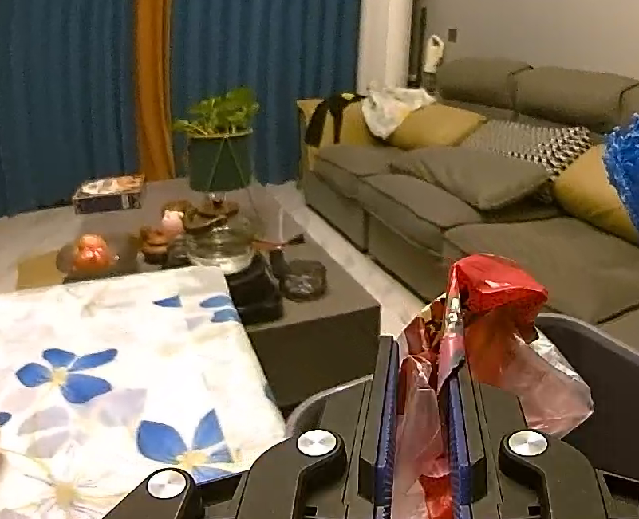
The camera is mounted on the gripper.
Q: For my depth test, please say which of the surface at x=81, y=180 and the surface at x=623, y=111 is the farther object. Answer in a sentence.
A: The surface at x=81, y=180 is further away.
Q: What depth does the camera see the surface at x=321, y=231 at? Answer in a sentence.
A: Its depth is about 253 centimeters.
Q: Between the surface at x=100, y=497 and the surface at x=41, y=205, which is at greater depth? Answer in a sentence.
A: The surface at x=41, y=205 is more distant.
Q: Less than 800 centimeters from the camera: is that where the surface at x=218, y=81 is?
A: yes
Q: Compute the depth of the surface at x=553, y=52 in camera coordinates. Tell me briefly.
A: Roughly 209 centimeters from the viewpoint.
Q: If I drew a straight line from the surface at x=553, y=52 to the surface at x=623, y=111, how long would it be? Tell me briefly.
A: About 72 centimeters, straight-line.
